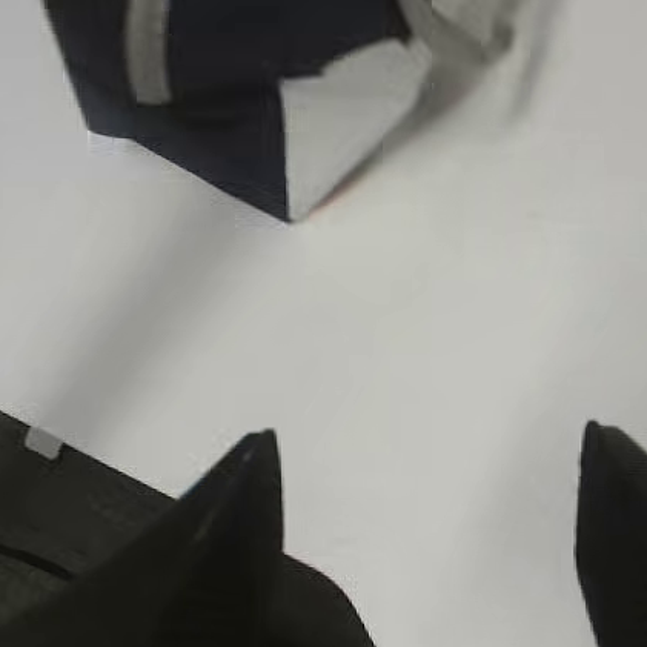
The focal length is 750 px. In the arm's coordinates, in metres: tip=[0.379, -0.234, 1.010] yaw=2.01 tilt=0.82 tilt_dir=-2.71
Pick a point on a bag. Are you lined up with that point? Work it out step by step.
Bag: pixel (203, 63)
Spot straight below the gripper: (417, 582)
Gap right in the image ≈ -0.090 m
Gap up in the image ≈ 0.205 m
Image right, in the arm's axes = (cos(yaw), sin(yaw)) = (cos(2.01), sin(2.01)) = (-0.425, 0.905)
Image up, in the arm's axes = (-sin(yaw), cos(yaw)) = (-0.905, -0.425)
Move = gap right × image right + gap up × image up = -0.090 × (-0.425, 0.905) + 0.205 × (-0.905, -0.425) = (-0.147, -0.169) m
New position = tip + move = (0.379, -0.234) + (-0.147, -0.169) = (0.232, -0.403) m
Distance to move = √((-0.147)² + (-0.169)²) = 0.224 m
Lined up (within 0.02 m)? 0.224 ≥ 0.02, so no
